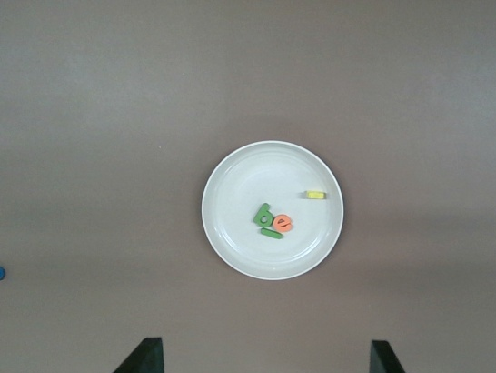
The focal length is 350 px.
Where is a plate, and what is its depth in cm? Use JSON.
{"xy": [273, 173], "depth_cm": 49.6}
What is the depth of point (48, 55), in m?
0.468
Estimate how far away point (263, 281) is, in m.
0.537
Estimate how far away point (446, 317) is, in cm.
54.8
